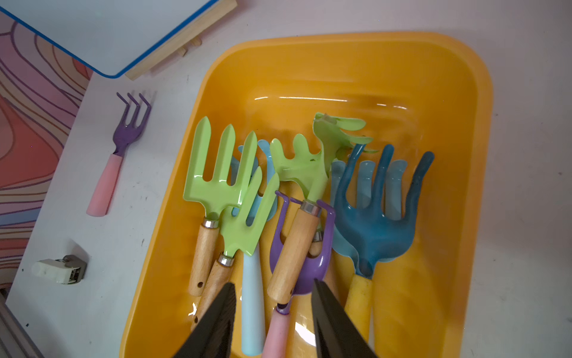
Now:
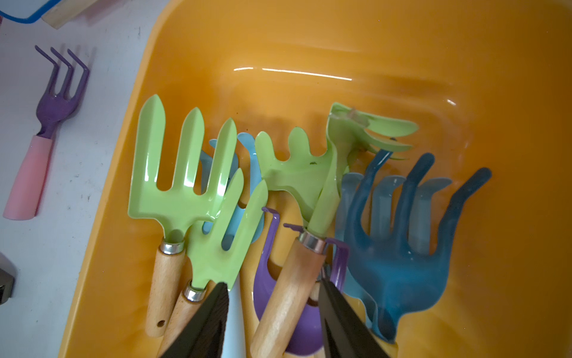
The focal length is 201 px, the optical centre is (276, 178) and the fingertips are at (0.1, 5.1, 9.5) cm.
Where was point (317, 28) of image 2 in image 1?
[310, 68]
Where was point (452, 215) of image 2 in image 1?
[415, 190]
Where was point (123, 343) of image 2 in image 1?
[172, 300]
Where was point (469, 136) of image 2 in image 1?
[422, 131]
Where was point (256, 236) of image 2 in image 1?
[271, 214]
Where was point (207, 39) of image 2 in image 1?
[238, 79]
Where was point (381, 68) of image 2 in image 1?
[356, 90]
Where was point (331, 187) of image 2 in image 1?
[321, 170]
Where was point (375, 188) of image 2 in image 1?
[357, 173]
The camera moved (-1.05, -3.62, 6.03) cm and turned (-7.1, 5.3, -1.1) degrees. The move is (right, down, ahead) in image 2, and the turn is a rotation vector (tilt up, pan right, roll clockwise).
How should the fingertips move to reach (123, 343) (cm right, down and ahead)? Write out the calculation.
Same point in image 1: (172, 300)
Lens distortion: small
With the camera's turn undone = (172, 300) rotated by (7.1, -5.3, 1.1) degrees = (153, 271)
Parallax in y = 271 − 343 = -72 px
Pixels from centre = 271 − 178 = 93 px
Depth = (focal length × move down − pixels from centre × move ahead) ÷ parallax = (201 × (-3.62) − 93 × 6.03) ÷ (-72) = (-727.62 − 560.79) ÷ (-72) = -1288.41 ÷ (-72) = 17.9 cm
Right of the camera ≈ -13.7 cm
Down from the camera ≈ 13.7 cm
From the fingertips = (right, down, depth) − fingertips = (-13.7, 13.7, 17.9) − (0.1, 5.1, 9.5) = (-13.8, 8.6, 8.4) cm
Between the fingers? no
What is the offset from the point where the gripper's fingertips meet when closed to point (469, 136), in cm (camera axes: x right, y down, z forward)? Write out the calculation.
Same point in image 1: (422, 131)
Lens distortion: small
With the camera's turn undone = (422, 131) rotated by (7.1, -5.3, 1.1) degrees = (401, 110)
Parallax in x = 401 − 469 = -68 px
Pixels from centre = 401 − 276 = 125 px
Depth = (focal length × move right − pixels from centre × move ahead) ÷ parallax = (201 × (-1.05) − 125 × 6.03) ÷ (-68) = (-211.05 − 753.75) ÷ (-68) = -964.8 ÷ (-68) = 14.2 cm
Right of the camera ≈ 13.7 cm
Down from the camera ≈ -2.8 cm
From the fingertips = (right, down, depth) − fingertips = (13.7, -2.8, 14.2) − (0.1, 5.1, 9.5) = (13.6, -7.9, 4.7) cm
Between the fingers? no
